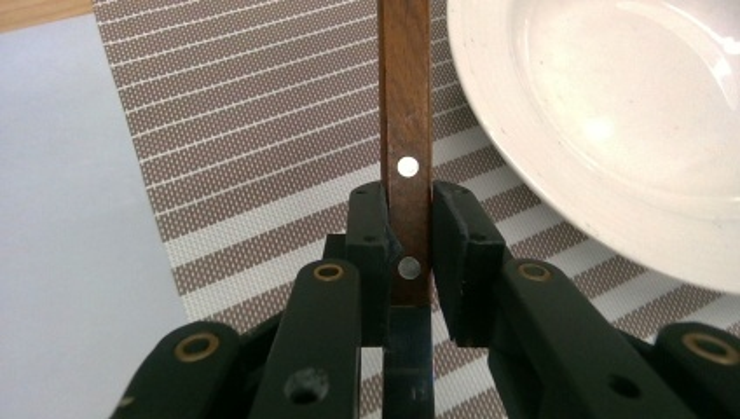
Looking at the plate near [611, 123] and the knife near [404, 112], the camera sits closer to the knife.
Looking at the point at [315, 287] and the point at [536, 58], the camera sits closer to the point at [315, 287].
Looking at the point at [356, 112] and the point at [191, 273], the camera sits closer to the point at [191, 273].
